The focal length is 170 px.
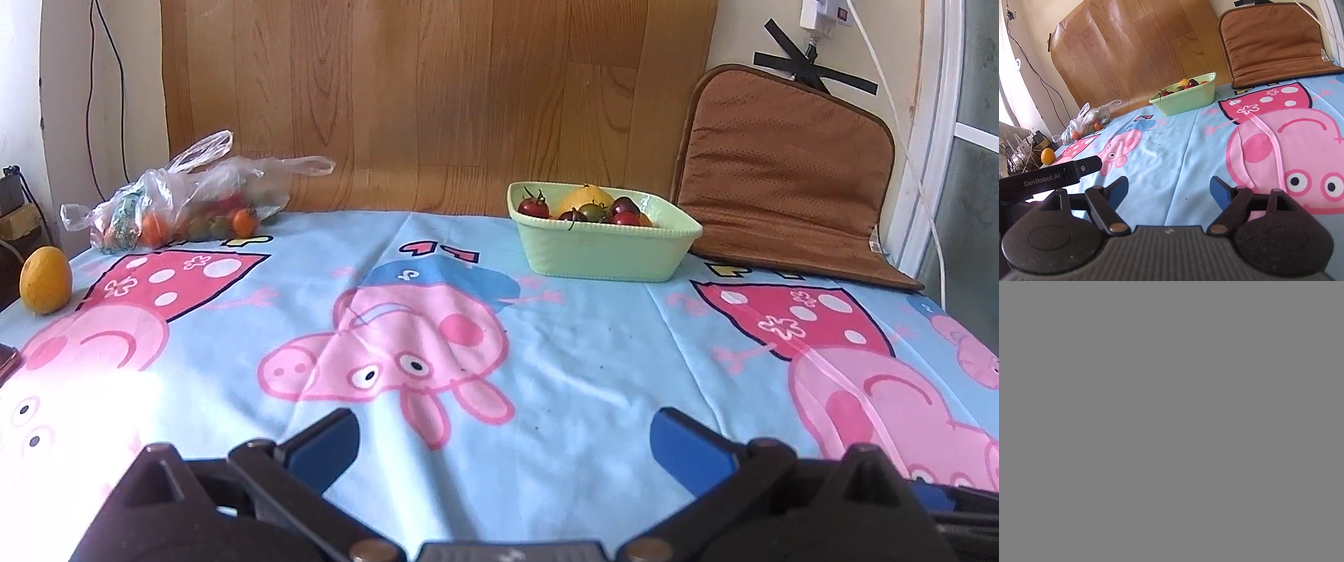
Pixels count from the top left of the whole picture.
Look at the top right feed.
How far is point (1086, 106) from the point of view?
63.7 cm

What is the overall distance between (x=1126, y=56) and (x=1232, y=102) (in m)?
0.44

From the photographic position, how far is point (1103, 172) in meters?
0.30

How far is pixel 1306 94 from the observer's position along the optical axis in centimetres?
23.9

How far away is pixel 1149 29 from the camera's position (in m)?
0.48

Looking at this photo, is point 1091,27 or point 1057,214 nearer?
point 1057,214

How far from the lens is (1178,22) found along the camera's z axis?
1.456 feet

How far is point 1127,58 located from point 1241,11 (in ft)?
1.44

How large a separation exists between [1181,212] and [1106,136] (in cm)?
39.3

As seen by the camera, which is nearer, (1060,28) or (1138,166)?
(1138,166)

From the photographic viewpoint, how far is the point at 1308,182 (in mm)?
123

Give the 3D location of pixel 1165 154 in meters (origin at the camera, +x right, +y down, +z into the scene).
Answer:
(-0.009, 0.022, 0.268)

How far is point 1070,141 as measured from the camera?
2.046 ft

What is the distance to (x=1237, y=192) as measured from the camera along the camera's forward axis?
0.10 meters

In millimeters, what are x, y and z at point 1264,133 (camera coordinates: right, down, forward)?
(127, -9, 207)

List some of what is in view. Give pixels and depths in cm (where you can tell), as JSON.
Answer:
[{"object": "clear plastic bag", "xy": [1088, 124]}, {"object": "pale green dish", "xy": [1185, 99], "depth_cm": 37.5}, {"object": "brown cushion", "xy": [1274, 45], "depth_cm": 40.1}, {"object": "orange-yellow fruit", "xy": [1048, 155], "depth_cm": 50.6}]

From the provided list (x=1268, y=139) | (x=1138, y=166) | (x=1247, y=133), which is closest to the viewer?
(x=1268, y=139)

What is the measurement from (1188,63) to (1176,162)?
42.4cm
